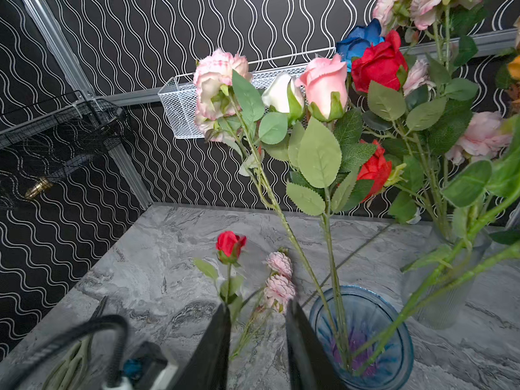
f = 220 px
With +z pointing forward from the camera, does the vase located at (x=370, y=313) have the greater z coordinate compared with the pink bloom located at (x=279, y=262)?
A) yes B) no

B)

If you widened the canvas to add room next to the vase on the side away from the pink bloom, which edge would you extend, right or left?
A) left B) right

B)

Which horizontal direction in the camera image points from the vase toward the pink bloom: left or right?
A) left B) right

A)

